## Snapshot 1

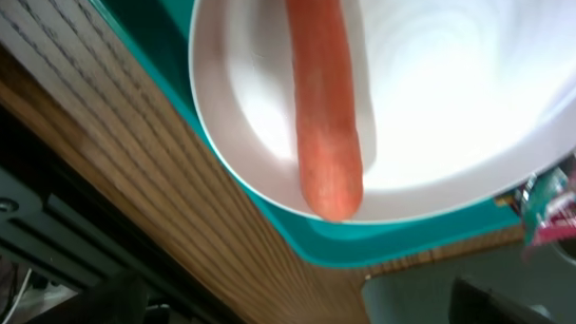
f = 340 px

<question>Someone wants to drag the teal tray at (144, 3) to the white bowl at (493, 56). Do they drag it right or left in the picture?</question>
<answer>right</answer>
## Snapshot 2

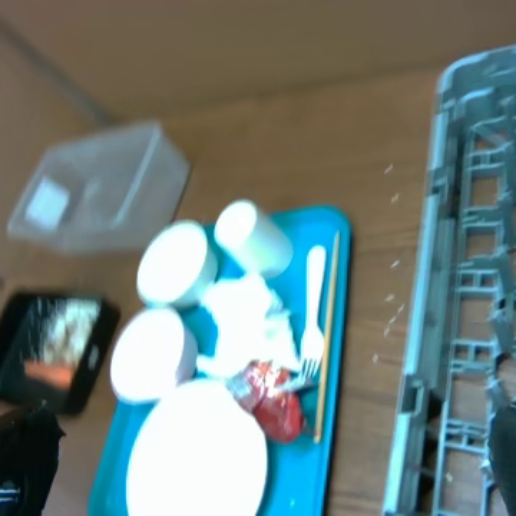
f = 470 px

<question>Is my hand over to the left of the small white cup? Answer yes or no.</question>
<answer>no</answer>
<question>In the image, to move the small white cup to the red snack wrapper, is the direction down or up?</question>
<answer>down</answer>
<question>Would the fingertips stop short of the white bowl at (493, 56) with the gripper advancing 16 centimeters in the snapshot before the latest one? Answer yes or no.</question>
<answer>no</answer>
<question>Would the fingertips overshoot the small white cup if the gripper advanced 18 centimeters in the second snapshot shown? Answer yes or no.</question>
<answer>no</answer>
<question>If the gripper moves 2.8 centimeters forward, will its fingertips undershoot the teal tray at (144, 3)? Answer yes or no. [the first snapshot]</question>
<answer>yes</answer>
